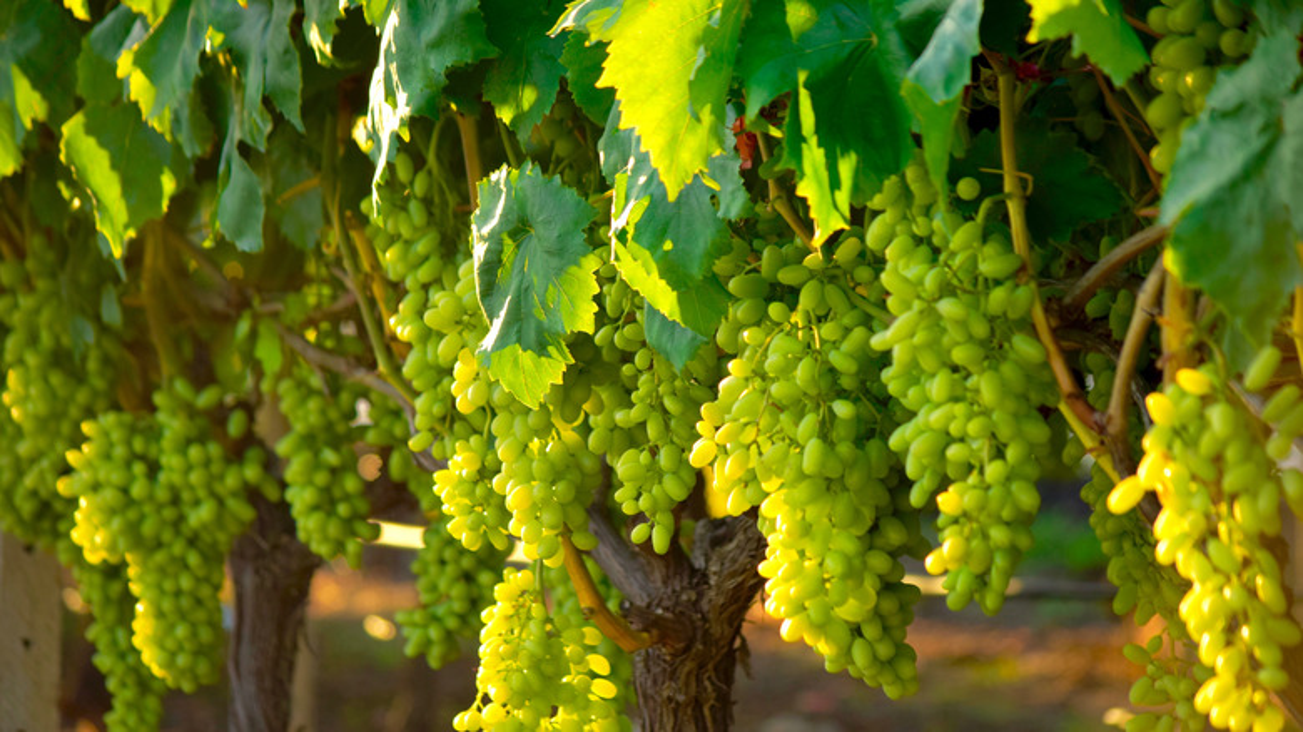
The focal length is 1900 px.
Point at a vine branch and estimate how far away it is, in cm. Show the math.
Pixel: (1023, 249)
Edges: (996, 66), (1083, 423)
Size in the image = √((1083 - 996)² + (423 - 66)²) = 367 px
Physical size ≈ 19.7 cm
Distance = focal length · physical size / size in the image = 1900 · 19.7 / 367 = 102.0 cm
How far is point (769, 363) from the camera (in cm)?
108.0
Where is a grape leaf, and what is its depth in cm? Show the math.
Pixel: (532, 278)
Edges: (530, 164), (533, 406)
Size in the image = √((533 - 530)² + (406 - 164)²) = 242 px
Physical size ≈ 15.0 cm
Distance = focal length · physical size / size in the image = 1900 · 15.0 / 242 = 117.8 cm
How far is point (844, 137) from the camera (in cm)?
100.3
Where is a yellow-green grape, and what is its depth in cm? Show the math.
Pixel: (816, 455)
Edges: (779, 244), (856, 676)
Size in the image = √((856 - 779)² + (676 - 244)²) = 439 px
Physical size ≈ 25.4 cm
Distance = focal length · physical size / size in the image = 1900 · 25.4 / 439 = 109.9 cm
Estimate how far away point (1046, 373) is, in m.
1.031
